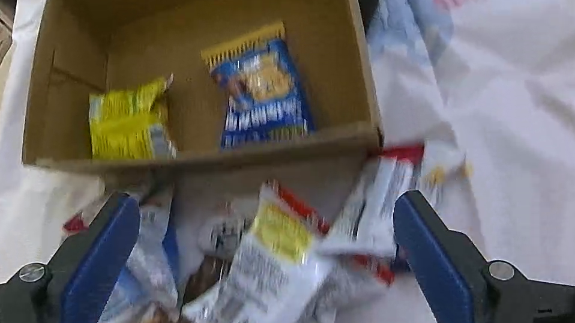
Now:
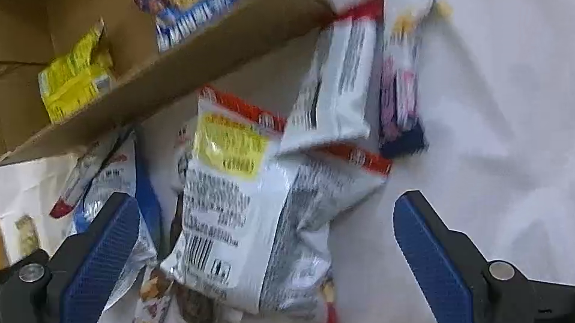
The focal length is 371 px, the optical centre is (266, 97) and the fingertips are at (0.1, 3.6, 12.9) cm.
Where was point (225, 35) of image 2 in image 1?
[307, 148]
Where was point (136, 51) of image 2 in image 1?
[199, 118]
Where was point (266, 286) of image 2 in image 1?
out of view
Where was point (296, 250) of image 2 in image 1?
out of view
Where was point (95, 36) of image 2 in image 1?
[161, 86]
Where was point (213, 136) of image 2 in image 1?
[271, 222]
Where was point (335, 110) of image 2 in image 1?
[373, 230]
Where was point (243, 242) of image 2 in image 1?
[272, 311]
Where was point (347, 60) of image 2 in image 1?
[389, 193]
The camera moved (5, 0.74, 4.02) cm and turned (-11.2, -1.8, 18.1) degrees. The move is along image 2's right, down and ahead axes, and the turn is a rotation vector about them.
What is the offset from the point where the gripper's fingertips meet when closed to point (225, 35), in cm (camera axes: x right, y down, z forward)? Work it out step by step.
Match in image 1: (307, 148)
Lens distortion: small
Without the rotation = (307, 148) rotated by (11.2, 1.8, -18.1) degrees = (321, 59)
Shift in x = 321 - 225 = 96 px
Pixels from centre = 321 - 266 = 55 px
Depth = (focal length * move right - pixels from centre * move ahead) / shift = (371 * 5 - 55 * 4.02) / 96 = (1855 - 221.1) / 96 = 1633.9 / 96 = 17.0 cm
Right of the camera = (x - centre x) * depth / focal length = (225 - 266) * 17.0 / 371 = -1.9 cm
Down from the camera = (y - centre y) * depth / focal length = (35 - 97) * 17.0 / 371 = -2.8 cm
Offset = (right, down, depth) - fingertips = (-1.9, -2.8, 17.0) - (0.1, 3.6, 12.9) = (-2.0, -6.4, 4.1) cm
Is that point where the fingertips would close? no
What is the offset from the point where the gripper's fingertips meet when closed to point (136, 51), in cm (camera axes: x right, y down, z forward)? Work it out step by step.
Match in image 1: (199, 118)
Lens distortion: too large to triangulate
Estimated depth ≈ 28.9 cm
Right of the camera ≈ -10.6 cm
Down from the camera ≈ -3.8 cm
Offset = (right, down, depth) - fingertips = (-10.6, -3.8, 28.9) - (0.1, 3.6, 12.9) = (-10.7, -7.4, 16.0) cm
Is that point where the fingertips would close? no
